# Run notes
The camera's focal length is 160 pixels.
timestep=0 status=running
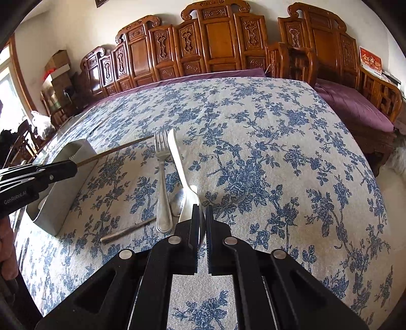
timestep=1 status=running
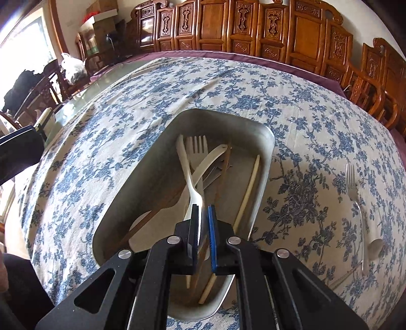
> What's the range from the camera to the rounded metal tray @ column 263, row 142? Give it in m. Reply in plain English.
Close to 0.178 meters.
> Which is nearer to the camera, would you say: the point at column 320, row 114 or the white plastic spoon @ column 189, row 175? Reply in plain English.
It's the white plastic spoon @ column 189, row 175.
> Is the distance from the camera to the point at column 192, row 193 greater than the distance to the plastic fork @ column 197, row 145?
no
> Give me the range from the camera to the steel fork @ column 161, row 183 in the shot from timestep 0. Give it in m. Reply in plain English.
Close to 0.202 meters.
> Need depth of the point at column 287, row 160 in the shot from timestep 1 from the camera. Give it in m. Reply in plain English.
I'd say 0.201 meters.
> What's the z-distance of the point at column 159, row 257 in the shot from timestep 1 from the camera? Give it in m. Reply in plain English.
Roughly 0.064 meters from the viewpoint.
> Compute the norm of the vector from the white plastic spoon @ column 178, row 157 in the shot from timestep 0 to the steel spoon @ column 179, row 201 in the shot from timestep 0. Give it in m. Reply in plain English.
About 0.053 meters.
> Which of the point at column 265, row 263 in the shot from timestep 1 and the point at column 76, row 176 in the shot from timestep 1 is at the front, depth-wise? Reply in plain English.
The point at column 265, row 263 in the shot from timestep 1.
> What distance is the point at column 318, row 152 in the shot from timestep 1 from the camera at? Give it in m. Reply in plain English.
Roughly 0.205 meters from the viewpoint.
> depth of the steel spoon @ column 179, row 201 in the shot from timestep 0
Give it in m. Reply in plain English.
Around 0.182 meters.
